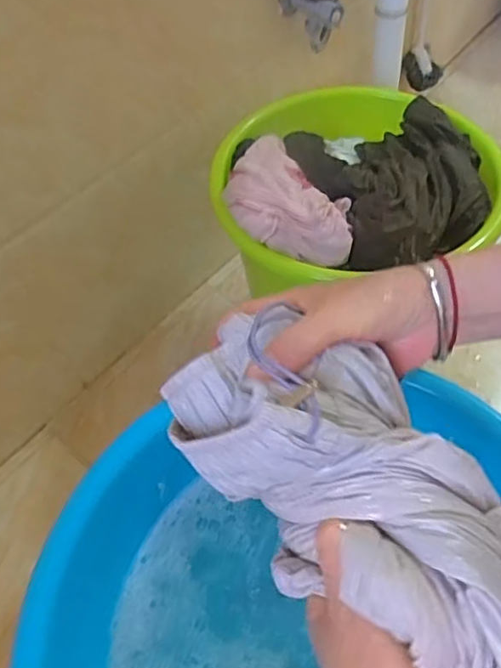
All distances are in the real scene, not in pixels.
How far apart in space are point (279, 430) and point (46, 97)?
44.8cm

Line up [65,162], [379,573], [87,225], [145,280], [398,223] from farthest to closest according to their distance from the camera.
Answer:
[145,280] → [87,225] → [65,162] → [398,223] → [379,573]

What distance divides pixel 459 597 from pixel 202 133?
63.8cm

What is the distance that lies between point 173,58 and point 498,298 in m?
0.485

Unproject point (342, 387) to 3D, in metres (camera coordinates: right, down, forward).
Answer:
(0.048, 0.027, 0.323)

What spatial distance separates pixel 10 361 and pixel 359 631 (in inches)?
22.93

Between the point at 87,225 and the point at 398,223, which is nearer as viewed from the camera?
the point at 398,223

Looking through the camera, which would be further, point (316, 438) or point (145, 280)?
point (145, 280)

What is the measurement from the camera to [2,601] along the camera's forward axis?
0.739m

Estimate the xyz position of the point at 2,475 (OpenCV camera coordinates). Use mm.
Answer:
(-299, 167, 810)

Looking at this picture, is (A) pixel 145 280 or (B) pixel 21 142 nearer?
(B) pixel 21 142

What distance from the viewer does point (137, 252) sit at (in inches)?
32.27

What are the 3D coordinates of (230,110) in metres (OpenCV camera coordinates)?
(-0.025, -0.291, 0.781)

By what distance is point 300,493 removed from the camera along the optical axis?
30.8 cm

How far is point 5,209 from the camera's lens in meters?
0.613

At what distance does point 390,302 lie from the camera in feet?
1.120

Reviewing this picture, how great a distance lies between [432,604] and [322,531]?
0.058m

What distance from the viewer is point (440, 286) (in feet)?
1.117

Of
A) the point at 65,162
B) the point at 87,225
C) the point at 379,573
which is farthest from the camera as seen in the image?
the point at 87,225

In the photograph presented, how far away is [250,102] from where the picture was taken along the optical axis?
795 millimetres

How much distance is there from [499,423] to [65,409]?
0.540 meters

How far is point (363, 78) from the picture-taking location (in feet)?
3.250

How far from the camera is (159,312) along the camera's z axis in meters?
0.928
